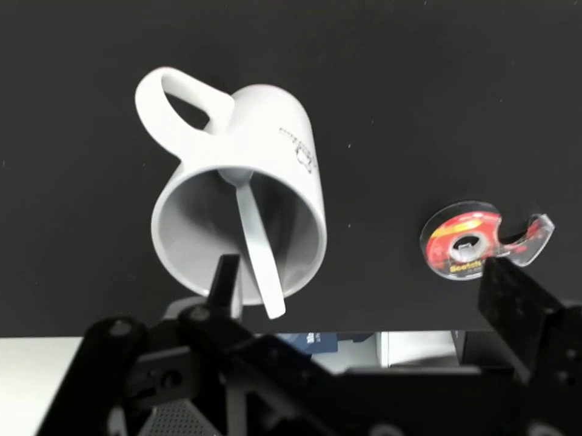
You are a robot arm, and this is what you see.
Which one is farther, camera-wise: the white spoon near (258, 245) or pixel (508, 234)?
pixel (508, 234)
How far from the camera would you say the tape dispenser near (489, 238) is?
341 millimetres
Which object lies further away from the lens, pixel (80, 48) or pixel (356, 415)?
pixel (80, 48)
Please report the distance between the lens and pixel (279, 25).
277 millimetres
What distance is pixel (34, 75) from the camera at?
300 millimetres
closest to cam between pixel (484, 83) and pixel (299, 323)?
pixel (484, 83)
I'm wondering how far the tape dispenser near (489, 238) is from the white spoon near (258, 245).
198 millimetres
